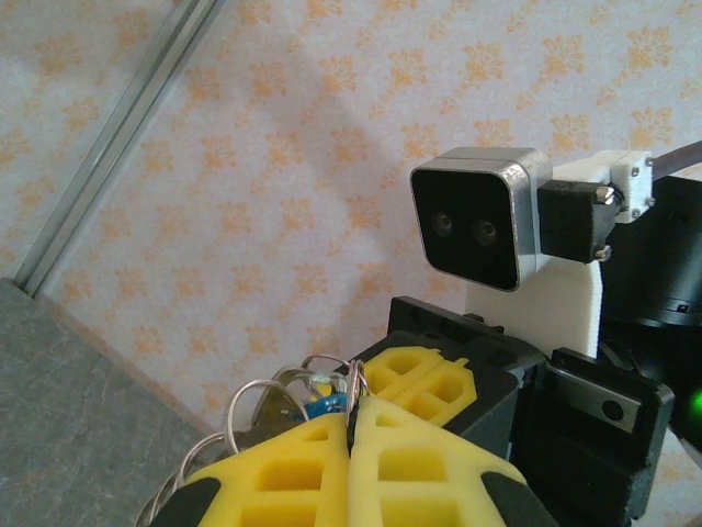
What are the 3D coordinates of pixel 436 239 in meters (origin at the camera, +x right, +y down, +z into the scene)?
(0.033, -0.009, 0.158)

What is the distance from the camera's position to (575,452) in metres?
0.135

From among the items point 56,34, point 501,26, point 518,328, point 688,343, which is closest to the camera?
point 518,328

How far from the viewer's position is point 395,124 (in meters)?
0.575

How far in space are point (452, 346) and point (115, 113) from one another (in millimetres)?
609

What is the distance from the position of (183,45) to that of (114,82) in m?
0.102

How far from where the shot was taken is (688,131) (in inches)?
20.72

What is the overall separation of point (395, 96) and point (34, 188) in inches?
19.36

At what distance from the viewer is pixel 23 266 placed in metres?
0.648

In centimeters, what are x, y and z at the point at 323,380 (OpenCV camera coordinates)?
(-0.7, 3.8, 14.2)

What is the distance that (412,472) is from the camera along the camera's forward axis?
70 mm

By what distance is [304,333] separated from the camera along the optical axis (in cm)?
64.6

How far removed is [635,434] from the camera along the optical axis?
0.127m

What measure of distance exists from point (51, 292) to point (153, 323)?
0.585 ft

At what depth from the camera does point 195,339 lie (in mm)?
671

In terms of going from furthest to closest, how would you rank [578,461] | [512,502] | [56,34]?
[56,34], [578,461], [512,502]

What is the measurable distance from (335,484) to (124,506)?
1.778ft

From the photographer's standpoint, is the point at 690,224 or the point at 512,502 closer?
the point at 512,502

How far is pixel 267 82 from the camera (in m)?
0.585

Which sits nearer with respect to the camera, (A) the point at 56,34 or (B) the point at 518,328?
(B) the point at 518,328

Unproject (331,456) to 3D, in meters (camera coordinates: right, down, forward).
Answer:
(-0.002, 0.032, 0.071)

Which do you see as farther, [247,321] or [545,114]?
[247,321]

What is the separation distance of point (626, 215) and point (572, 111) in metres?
0.485
